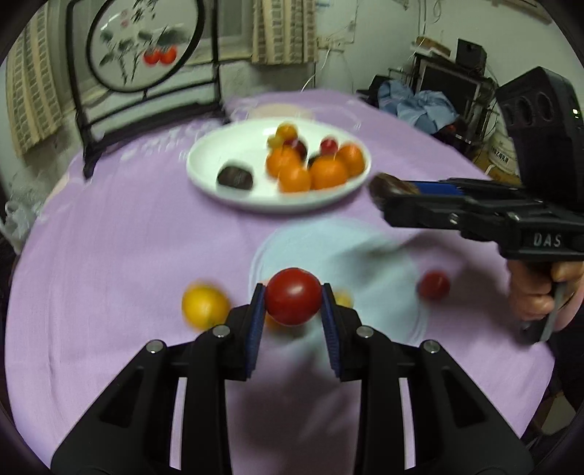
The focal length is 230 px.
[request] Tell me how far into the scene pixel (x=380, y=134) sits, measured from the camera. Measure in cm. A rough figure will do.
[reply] 41cm
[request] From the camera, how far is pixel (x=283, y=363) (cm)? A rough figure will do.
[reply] 14cm
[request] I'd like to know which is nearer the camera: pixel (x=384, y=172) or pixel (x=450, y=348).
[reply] Pixel (x=450, y=348)
